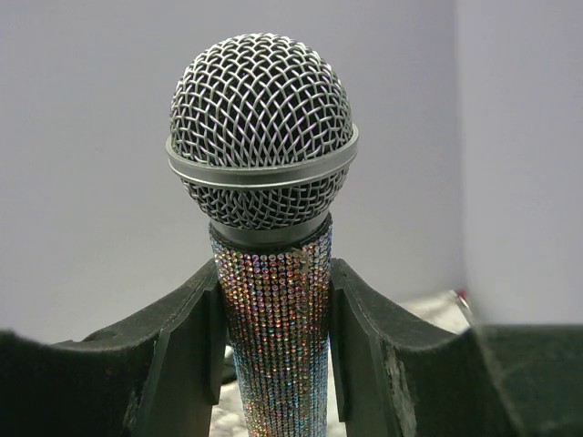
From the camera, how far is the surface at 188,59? 552 millimetres
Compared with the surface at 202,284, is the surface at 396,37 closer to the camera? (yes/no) no
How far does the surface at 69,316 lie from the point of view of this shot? 795 millimetres
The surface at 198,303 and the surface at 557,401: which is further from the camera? the surface at 198,303
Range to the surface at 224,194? 84 millimetres
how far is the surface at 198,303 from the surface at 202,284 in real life 15 millimetres
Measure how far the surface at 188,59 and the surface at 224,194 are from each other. 548 millimetres
